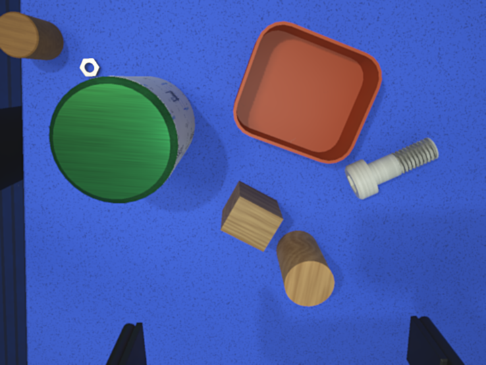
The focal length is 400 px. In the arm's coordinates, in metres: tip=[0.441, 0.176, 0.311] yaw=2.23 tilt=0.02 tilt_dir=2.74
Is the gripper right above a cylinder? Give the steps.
Cylinder: at (304, 269)
Where the gripper would land: (251, 185)
Gap right in the picture: about 0.036 m
Gap up in the picture: about -0.050 m
Picture right, in the arm's axes = (cos(yaw), sin(yaw)) = (cos(2.23), sin(2.23)) = (-0.612, 0.790)
Picture up, in the arm's axes = (-sin(yaw), cos(yaw)) = (-0.790, -0.612)
Move = gap right * picture right + gap up * picture up = 0.036 * (-0.612, 0.790) + (-0.050) * (-0.790, -0.612) = (0.017, 0.059) m
Target = tip + move = (0.441, 0.176) + (0.017, 0.059) = (0.458, 0.235) m
Distance to move = sqrt(0.017^2 + 0.059^2) = 0.061 m
Lined up (within 0.02 m)? 0.061 >= 0.02, so no
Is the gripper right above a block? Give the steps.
Block: at (251, 216)
Where the gripper would land: (251, 185)
Gap right in the picture: about -0.003 m
Gap up in the picture: about -0.012 m
Picture right, in the arm's axes = (cos(yaw), sin(yaw)) = (cos(2.23), sin(2.23)) = (-0.612, 0.790)
Picture up, in the arm's axes = (-sin(yaw), cos(yaw)) = (-0.790, -0.612)
Move = gap right * picture right + gap up * picture up = -0.003 * (-0.612, 0.790) + (-0.012) * (-0.790, -0.612) = (0.011, 0.005) m
Target = tip + move = (0.441, 0.176) + (0.011, 0.005) = (0.452, 0.181) m
Distance to move = sqrt(0.011^2 + 0.005^2) = 0.012 m
Lined up (within 0.02 m)? 0.012 < 0.02, so yes
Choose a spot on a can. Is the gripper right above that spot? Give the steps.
Can: at (121, 136)
Where the gripper would land: (251, 185)
Gap right in the picture: about -0.078 m
Gap up in the picture: about 0.061 m
Picture right, in the arm's axes = (cos(yaw), sin(yaw)) = (cos(2.23), sin(2.23)) = (-0.612, 0.790)
Picture up, in the arm's axes = (-sin(yaw), cos(yaw)) = (-0.790, -0.612)
Move = gap right * picture right + gap up * picture up = -0.078 * (-0.612, 0.790) + 0.061 * (-0.790, -0.612) = (0.000, -0.099) m
Target = tip + move = (0.441, 0.176) + (0.000, -0.099) = (0.441, 0.077) m
Distance to move = sqrt(0.000^2 + (-0.099)^2) = 0.099 m
Lined up (within 0.02 m)? 0.099 >= 0.02, so no
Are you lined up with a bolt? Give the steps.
Bolt: at (388, 167)
Where the gripper would land: (251, 185)
Gap right in the picture: about 0.109 m
Gap up in the picture: about 0.018 m
Picture right, in the arm's axes = (cos(yaw), sin(yaw)) = (cos(2.23), sin(2.23)) = (-0.612, 0.790)
Picture up, in the arm's axes = (-sin(yaw), cos(yaw)) = (-0.790, -0.612)
Move = gap right * picture right + gap up * picture up = 0.109 * (-0.612, 0.790) + 0.018 * (-0.790, -0.612) = (-0.081, 0.075) m
Target = tip + move = (0.441, 0.176) + (-0.081, 0.075) = (0.360, 0.251) m
Distance to move = sqrt((-0.081)^2 + 0.075^2) = 0.110 m
Lined up (within 0.02 m)? 0.110 >= 0.02, so no
